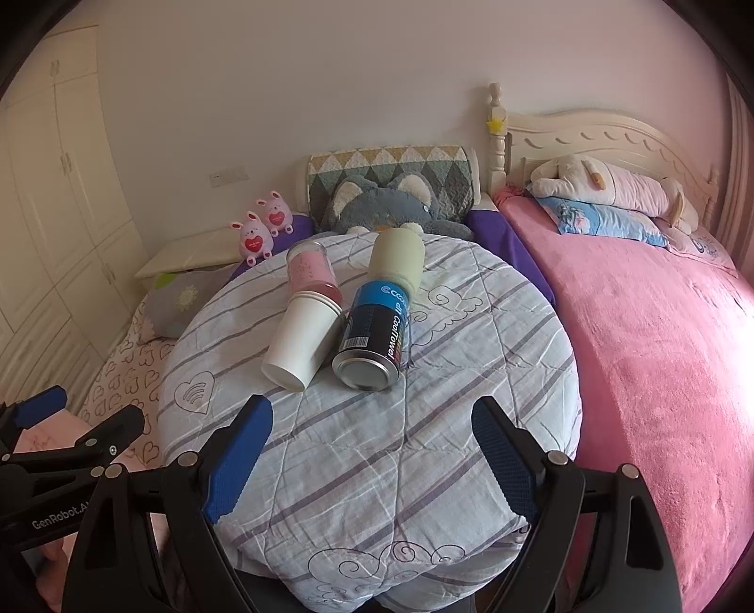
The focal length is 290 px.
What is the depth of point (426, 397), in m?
0.274
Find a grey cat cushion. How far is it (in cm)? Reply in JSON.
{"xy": [359, 203], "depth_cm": 97.4}
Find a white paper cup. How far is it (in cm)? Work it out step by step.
Location: (310, 328)
Endpoints: (283, 387), (325, 296)
Span in pixels = √((325 − 283)² + (387 − 296)²) = 100 px
True span ≈ 10.6 cm
Distance from the camera = focal length × true span / span in pixels = 290 × 10.6 / 100 = 30.7 cm
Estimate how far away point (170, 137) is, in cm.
108.4
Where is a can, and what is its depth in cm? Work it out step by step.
Location: (367, 360)
Endpoints: (345, 330), (403, 340)
Span in pixels = √((403 − 345)² + (340 − 330)²) = 59 px
True span ≈ 5.7 cm
Distance from the camera = focal length × true span / span in pixels = 290 × 5.7 / 59 = 28.0 cm
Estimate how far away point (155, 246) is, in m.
1.588
